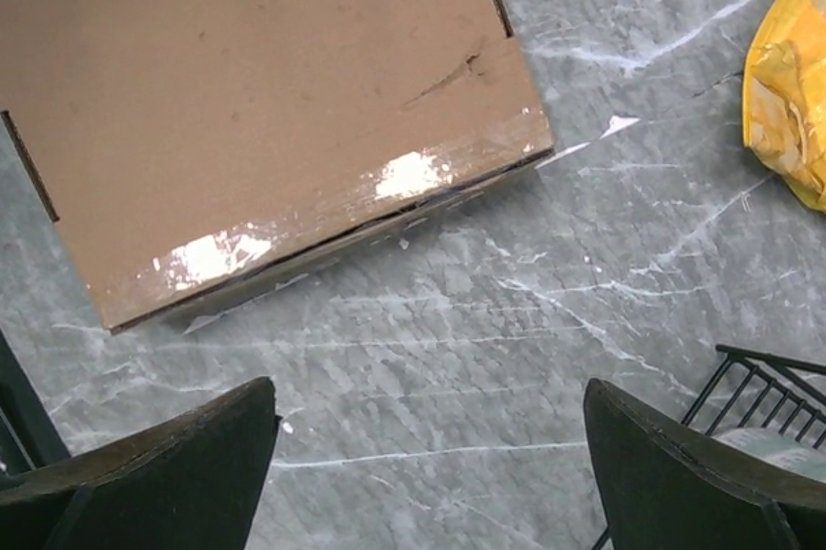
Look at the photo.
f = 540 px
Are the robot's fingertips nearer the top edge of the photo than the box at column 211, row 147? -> No
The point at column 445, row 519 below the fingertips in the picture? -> Yes
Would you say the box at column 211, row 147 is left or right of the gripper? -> Left
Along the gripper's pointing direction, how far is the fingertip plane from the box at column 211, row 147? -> 16.5 cm
